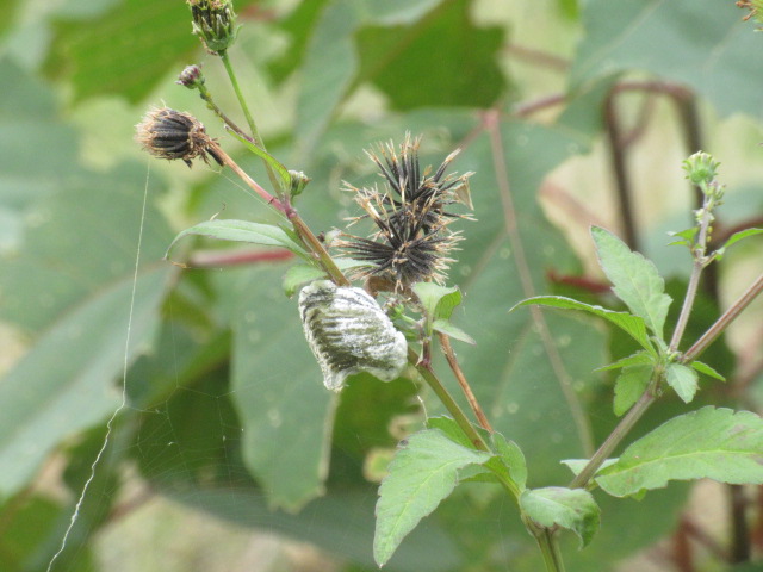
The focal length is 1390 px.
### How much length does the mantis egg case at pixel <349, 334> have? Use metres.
0.019 m

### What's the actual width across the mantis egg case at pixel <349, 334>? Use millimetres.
13 mm

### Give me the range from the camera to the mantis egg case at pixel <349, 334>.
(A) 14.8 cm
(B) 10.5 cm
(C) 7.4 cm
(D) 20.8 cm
(D) 20.8 cm

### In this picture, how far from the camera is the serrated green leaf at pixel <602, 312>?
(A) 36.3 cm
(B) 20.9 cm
(B) 20.9 cm

